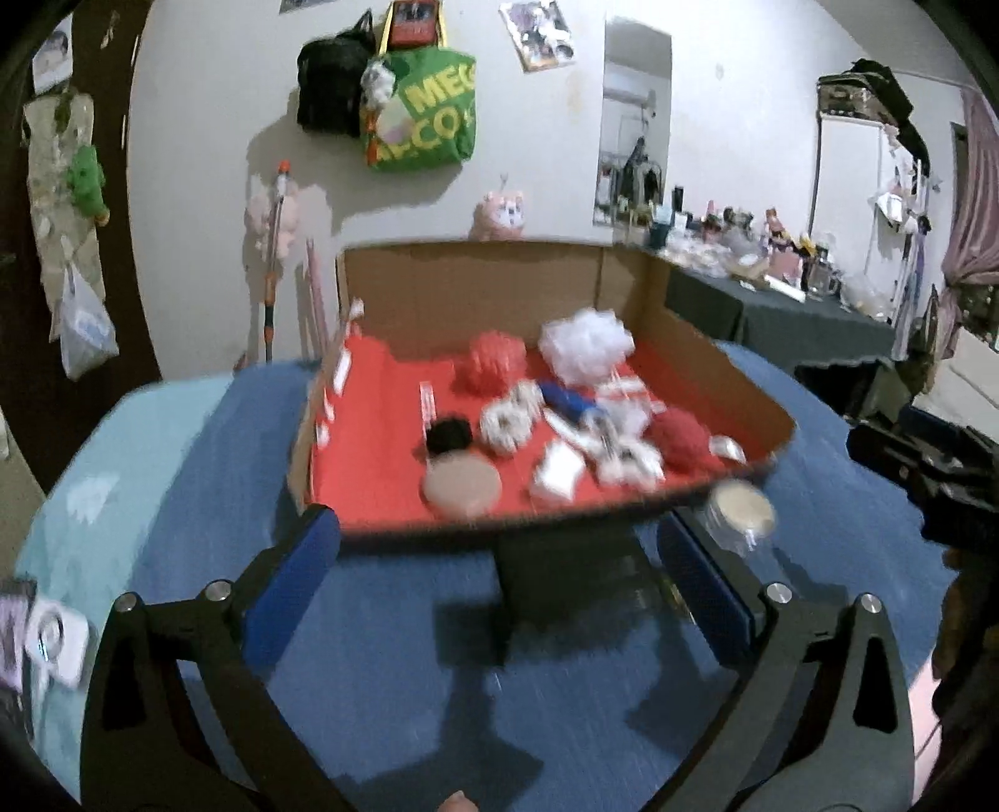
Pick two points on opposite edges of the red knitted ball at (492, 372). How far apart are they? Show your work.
Real span ~ 6.3 cm
Edge pixels: (484, 396), (507, 335)
Apparent span = sqrt((507 - 484)**2 + (396 - 335)**2) = 65 px
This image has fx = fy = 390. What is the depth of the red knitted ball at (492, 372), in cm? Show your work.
Depth = focal length * real span / apparent span = 390 * 6.3 / 65 = 37.8 cm
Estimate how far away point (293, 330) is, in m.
1.211
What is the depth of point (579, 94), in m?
0.972
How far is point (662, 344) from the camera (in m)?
0.418
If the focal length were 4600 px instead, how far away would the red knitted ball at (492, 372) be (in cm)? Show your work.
Depth = focal length * real span / apparent span = 4600 * 6.3 / 65 = 445.8 cm
